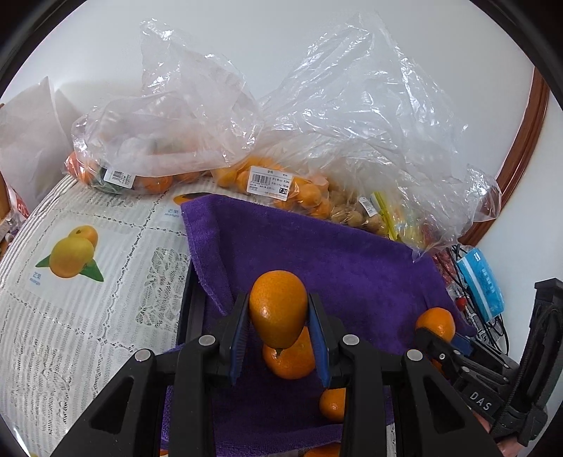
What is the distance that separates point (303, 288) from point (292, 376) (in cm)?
6.6

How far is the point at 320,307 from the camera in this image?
0.098 meters

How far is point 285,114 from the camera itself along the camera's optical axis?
5.78 inches

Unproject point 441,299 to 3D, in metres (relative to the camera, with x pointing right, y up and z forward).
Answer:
(0.234, -0.080, 0.238)

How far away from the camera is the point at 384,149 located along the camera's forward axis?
121 millimetres

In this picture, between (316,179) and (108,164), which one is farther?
(316,179)

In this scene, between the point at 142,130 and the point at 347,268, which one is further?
the point at 347,268

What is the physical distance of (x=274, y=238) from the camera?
223 millimetres

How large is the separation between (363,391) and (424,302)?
0.276 metres

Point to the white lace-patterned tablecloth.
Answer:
(88,316)

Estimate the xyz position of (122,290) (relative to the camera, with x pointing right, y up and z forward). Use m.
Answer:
(-0.125, -0.038, 0.139)

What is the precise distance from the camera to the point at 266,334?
0.101m

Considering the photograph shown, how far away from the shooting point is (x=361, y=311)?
208 millimetres

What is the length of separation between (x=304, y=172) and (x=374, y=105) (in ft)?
0.495

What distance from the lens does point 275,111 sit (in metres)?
0.152

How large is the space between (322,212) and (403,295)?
0.160 metres

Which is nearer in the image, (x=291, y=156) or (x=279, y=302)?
(x=279, y=302)

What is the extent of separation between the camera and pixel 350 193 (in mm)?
303
